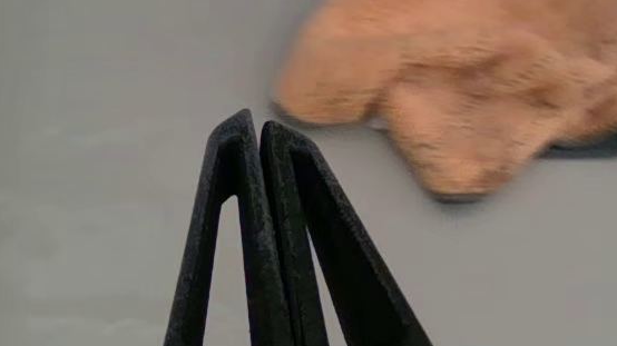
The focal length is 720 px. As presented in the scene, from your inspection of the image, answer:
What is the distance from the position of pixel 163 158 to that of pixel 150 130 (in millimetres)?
15

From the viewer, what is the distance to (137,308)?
26.5cm

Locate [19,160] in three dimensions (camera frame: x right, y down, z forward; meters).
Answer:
(-0.121, -0.005, 0.287)

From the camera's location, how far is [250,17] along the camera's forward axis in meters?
0.35

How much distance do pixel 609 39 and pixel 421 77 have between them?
0.08 meters

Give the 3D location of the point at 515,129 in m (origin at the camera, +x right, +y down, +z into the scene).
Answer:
(0.085, -0.018, 0.317)

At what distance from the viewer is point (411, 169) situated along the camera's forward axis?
1.054 ft

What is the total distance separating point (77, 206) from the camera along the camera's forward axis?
0.922ft

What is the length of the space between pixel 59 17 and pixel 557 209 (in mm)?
241

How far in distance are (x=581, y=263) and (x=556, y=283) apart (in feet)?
0.05

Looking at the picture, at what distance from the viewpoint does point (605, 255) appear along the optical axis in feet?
1.04

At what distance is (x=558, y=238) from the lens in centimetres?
31.7

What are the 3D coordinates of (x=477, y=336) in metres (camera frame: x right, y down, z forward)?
(0.064, 0.063, 0.288)

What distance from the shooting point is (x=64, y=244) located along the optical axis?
27.3cm

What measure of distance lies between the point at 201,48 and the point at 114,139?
64 millimetres

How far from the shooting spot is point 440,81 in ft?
1.04

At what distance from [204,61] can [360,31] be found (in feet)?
0.24

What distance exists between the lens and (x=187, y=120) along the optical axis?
1.017ft
